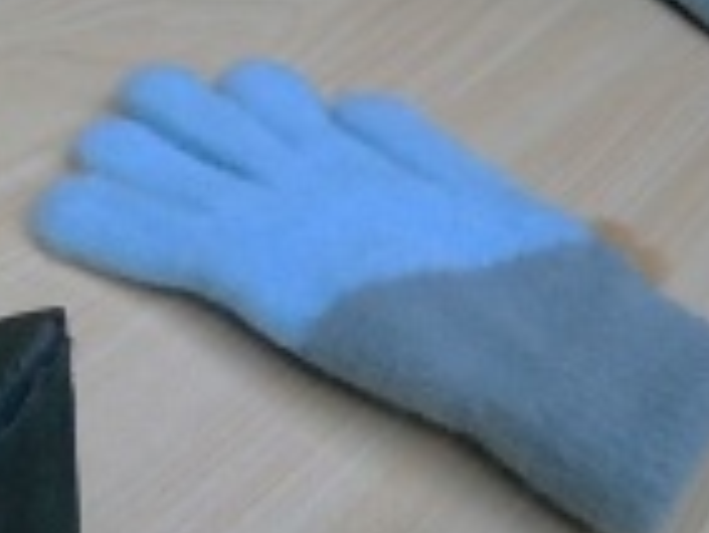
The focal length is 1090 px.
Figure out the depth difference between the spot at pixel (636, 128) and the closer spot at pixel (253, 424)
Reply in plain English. With the spot at pixel (253, 424) set to zero depth, the spot at pixel (636, 128) sits at 9.5 centimetres.
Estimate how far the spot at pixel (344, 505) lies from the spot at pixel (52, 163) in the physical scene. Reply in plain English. Taking depth into account, the spot at pixel (52, 163) and the spot at pixel (344, 505) are 9.2 centimetres apart.
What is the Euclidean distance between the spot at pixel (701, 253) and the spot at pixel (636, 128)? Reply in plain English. A straight line from the spot at pixel (701, 253) to the spot at pixel (636, 128) would be 4.5 centimetres long.
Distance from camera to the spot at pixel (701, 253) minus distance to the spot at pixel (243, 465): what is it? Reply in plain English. The spot at pixel (701, 253) sits deeper in the scene than the spot at pixel (243, 465), by 7.0 centimetres.
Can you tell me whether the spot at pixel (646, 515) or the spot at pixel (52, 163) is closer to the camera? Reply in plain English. For the spot at pixel (646, 515) versus the spot at pixel (52, 163), closer to the camera is the spot at pixel (646, 515).
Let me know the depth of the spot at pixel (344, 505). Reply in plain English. By my estimate, the spot at pixel (344, 505) is 17.3 centimetres from the camera.
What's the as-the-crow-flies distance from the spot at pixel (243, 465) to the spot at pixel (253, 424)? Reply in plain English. The segment joining the spot at pixel (243, 465) and the spot at pixel (253, 424) has a length of 0.9 centimetres.
